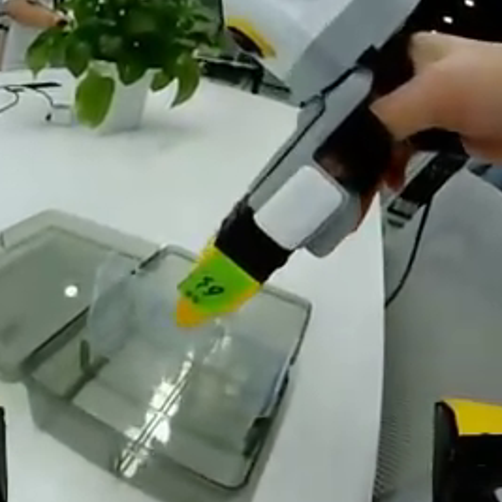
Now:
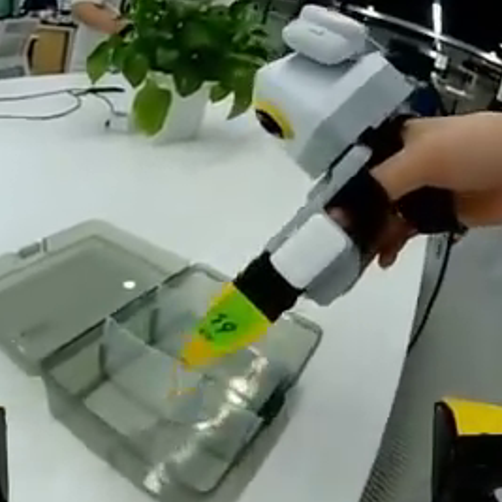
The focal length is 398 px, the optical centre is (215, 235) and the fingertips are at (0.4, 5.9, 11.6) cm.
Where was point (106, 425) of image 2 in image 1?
[99, 423]
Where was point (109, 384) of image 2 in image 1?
[95, 381]
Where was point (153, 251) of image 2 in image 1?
[118, 237]
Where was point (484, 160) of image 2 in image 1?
[501, 100]
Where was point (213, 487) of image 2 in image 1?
[237, 484]
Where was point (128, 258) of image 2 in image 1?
[92, 247]
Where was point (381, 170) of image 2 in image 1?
[384, 104]
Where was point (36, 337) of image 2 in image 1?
[9, 339]
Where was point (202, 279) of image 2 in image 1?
[176, 261]
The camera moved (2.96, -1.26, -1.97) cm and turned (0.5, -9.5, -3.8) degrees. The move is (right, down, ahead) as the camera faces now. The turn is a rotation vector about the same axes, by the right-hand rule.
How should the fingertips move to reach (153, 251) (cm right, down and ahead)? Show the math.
In image 1: (118, 237)
Lens distortion: small
Corrected for the turn = (118, 237) rotated by (-0.5, 9.5, 3.8) degrees = (186, 236)
Disparity in x = 186 − 153 = 33 px
Pixels from centre = 186 − 215 = -29 px
Depth = (focal length × move right − pixels from centre × move ahead) ÷ disparity = (398 × 2.96 − (-29) × (-1.97)) ÷ 33 = (1178.08 − 57.13) ÷ 33 = 1120.95 ÷ 33 = 34.0 cm
Right of the camera = (x − centre x) × depth ÷ focal length = (153 − 215) × 34.0 ÷ 398 = -5.3 cm
Down from the camera = (y − centre y) × depth ÷ focal length = (251 − 235) × 34.0 ÷ 398 = 1.4 cm
Offset = (right, down, depth) − fingertips = (-5.3, 1.4, 34.0) − (0.4, 5.9, 11.6) = (-5.7, -4.5, 22.4) cm
Between the fingers? no
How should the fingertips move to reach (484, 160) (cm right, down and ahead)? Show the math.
In image 1: (501, 100)
Lens distortion: too large to triangulate
Depth by eye ≈ 15.6 cm
Right of the camera ≈ 12.8 cm
Down from the camera ≈ -3.6 cm
Offset = (right, down, depth) − fingertips = (12.8, -3.6, 15.6) − (0.4, 5.9, 11.6) = (12.4, -9.5, 4.0) cm
Between the fingers? no
